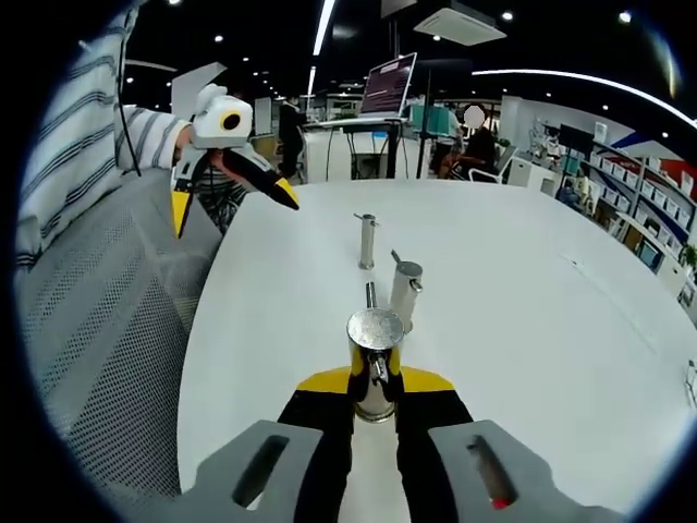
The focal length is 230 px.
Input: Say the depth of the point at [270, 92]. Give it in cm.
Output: ~392.5 cm
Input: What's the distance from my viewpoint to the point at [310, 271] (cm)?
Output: ~26.1 cm
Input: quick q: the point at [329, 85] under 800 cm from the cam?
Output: Yes
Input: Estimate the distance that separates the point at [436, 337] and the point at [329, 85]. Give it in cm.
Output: ~576.8 cm
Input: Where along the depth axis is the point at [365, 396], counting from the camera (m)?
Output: ~0.088 m
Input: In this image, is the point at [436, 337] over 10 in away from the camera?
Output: No
